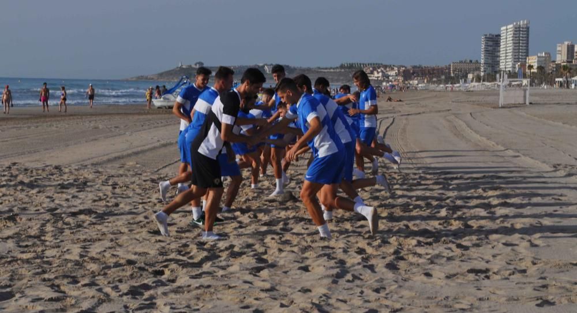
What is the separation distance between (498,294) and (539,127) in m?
18.9

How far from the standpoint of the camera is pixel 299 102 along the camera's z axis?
6.64m

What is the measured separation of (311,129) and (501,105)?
35218mm

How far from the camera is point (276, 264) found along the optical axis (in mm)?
6102

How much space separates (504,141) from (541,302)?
14.0 m

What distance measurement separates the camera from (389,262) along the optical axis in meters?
6.12

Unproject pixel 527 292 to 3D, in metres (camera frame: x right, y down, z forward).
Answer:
(1.78, 1.01, 5.12)

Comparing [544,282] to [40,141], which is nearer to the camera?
[544,282]

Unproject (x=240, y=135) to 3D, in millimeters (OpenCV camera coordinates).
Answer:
(-471, -206, 6703)

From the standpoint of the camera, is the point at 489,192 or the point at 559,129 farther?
the point at 559,129

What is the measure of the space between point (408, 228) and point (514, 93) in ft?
119

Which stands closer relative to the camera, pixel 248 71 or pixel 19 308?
pixel 19 308

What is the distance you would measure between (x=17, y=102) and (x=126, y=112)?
53.5 ft

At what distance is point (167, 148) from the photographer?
16812mm

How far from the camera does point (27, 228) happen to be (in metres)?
7.49

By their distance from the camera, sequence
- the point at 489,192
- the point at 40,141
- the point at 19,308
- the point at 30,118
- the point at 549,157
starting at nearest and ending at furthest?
the point at 19,308 → the point at 489,192 → the point at 549,157 → the point at 40,141 → the point at 30,118

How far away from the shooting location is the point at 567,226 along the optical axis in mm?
7453

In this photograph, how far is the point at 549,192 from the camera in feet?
32.0

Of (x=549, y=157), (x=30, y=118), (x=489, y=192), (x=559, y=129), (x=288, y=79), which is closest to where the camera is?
(x=288, y=79)

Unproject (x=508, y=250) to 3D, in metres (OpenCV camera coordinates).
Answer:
(2.08, 0.89, 6.49)

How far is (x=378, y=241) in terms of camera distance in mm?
6961

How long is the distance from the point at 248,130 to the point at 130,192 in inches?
125

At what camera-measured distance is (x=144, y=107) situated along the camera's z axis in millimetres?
45562
